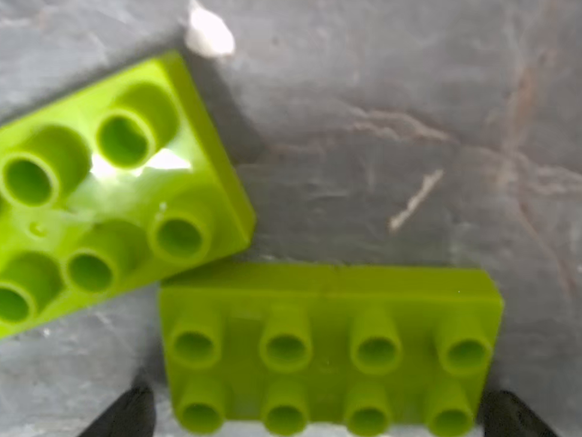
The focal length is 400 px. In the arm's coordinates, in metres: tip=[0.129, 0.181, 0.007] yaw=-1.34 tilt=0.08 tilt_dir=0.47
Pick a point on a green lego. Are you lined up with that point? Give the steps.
Green lego: pixel (360, 346)
Spot straight below the gripper: (317, 404)
Gap right in the image ≈ 0.008 m
Gap up in the image ≈ 0.027 m
Image right, in the arm's axes = (cos(yaw), sin(yaw)) = (cos(-1.34), sin(-1.34)) = (0.229, -0.973)
Image up, in the arm's axes = (-sin(yaw), cos(yaw)) = (0.973, 0.229)
Move = gap right * image right + gap up * image up = 0.008 * (0.229, -0.973) + 0.027 * (0.973, 0.229) = (0.028, -0.002) m
Goal = tip + move = (0.129, 0.181) + (0.028, -0.002) = (0.157, 0.179) m
Distance to move = sqrt(0.028^2 + (-0.002)^2) = 0.028 m
Lined up (within 0.02 m)? 0.028 >= 0.02, so no
